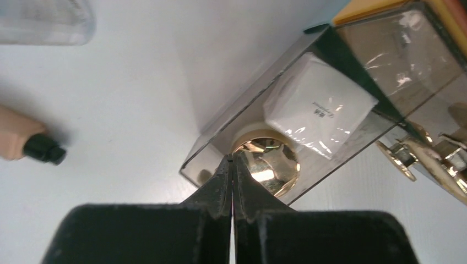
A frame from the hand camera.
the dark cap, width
Around 2.2 cm

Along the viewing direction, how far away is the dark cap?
Around 21.4 cm

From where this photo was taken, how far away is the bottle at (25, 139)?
Around 20.9 cm

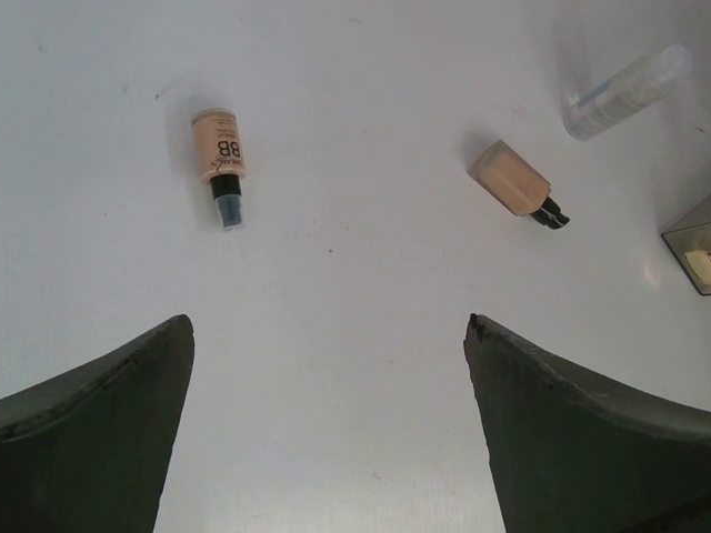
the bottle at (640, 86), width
Around 3.8 cm

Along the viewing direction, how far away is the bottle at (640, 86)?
Around 40.9 cm

